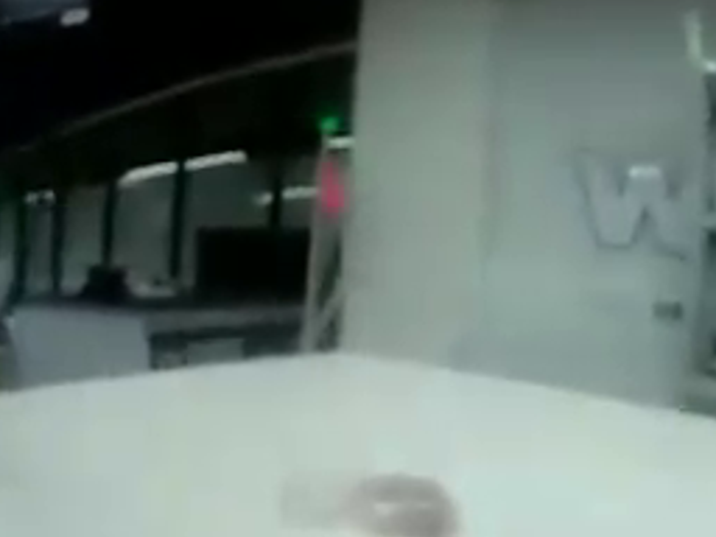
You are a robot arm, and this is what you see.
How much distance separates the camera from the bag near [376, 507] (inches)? Roughly 16.0in.
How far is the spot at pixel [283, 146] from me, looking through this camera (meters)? The depth is 3.631m.
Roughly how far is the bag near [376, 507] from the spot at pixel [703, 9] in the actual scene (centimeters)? roughly 285.1cm
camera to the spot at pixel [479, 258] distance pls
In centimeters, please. The camera is 272.7cm from the spot at pixel [479, 258].
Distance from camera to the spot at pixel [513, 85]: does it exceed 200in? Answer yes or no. no
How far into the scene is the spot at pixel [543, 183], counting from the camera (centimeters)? 261.6cm or so.
